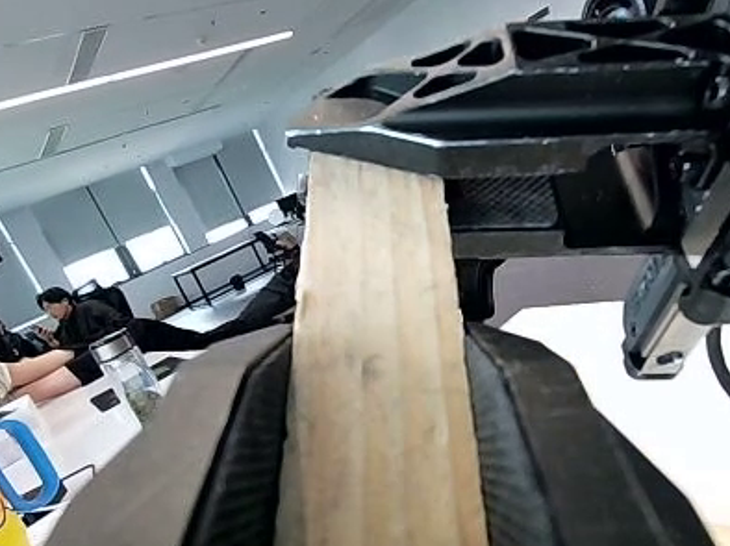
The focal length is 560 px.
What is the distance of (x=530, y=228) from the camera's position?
0.14 metres

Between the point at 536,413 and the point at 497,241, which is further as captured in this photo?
the point at 497,241

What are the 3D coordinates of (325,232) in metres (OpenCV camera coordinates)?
(-0.007, -0.007, 0.104)

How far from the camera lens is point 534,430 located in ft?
0.21

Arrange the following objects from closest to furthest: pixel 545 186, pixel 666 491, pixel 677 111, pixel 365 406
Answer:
pixel 666 491 < pixel 365 406 < pixel 677 111 < pixel 545 186

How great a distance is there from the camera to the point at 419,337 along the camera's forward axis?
0.09 metres

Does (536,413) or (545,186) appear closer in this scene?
(536,413)

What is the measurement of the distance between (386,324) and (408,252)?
0.02 m

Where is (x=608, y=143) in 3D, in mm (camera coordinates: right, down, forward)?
(48, -26, 113)

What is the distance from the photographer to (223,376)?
0.243 ft

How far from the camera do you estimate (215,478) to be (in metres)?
0.06

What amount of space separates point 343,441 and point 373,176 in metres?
0.05

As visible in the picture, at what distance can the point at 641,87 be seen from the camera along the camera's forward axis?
0.11 metres

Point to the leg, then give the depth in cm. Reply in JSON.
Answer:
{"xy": [378, 428], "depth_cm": 8.2}

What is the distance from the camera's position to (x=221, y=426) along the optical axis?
0.07 metres

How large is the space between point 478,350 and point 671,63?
0.248 feet

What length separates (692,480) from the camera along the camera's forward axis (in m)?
0.33

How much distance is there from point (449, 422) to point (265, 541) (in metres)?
0.03
